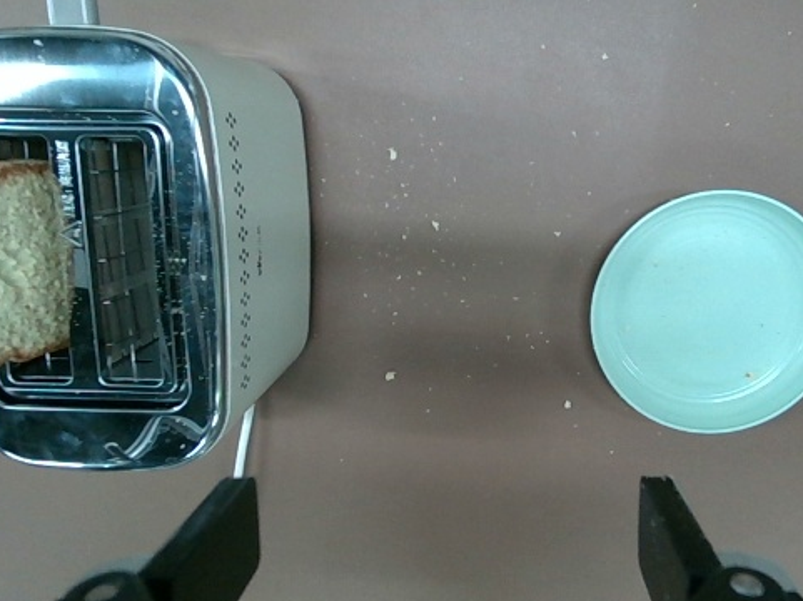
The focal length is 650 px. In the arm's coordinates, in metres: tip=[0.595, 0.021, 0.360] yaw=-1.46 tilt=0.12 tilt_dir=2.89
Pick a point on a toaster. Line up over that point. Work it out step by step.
Toaster: at (236, 257)
Spot straight below the gripper: (497, 232)
Offset right in the image ≈ -0.144 m
Offset up in the image ≈ 0.016 m (measured in the arm's xy plane; from this camera angle, the point appears below the landing spot)
Image right, in the arm's axes = (cos(yaw), sin(yaw)) = (cos(-1.46), sin(-1.46)) = (0.111, -0.994)
Image up, in the arm's axes = (-sin(yaw), cos(yaw)) = (0.994, 0.111)
Move = offset right · image right + offset up · image up = -0.144 · (0.111, -0.994) + 0.016 · (0.994, 0.111) = (0.000, 0.145) m
Target = tip + move = (0.595, 0.021) + (0.000, 0.145) = (0.595, 0.166) m
Distance to move = √(0.000² + 0.145²) = 0.145 m
Lined up already (within 0.02 m)? 0.145 ≥ 0.02, so no
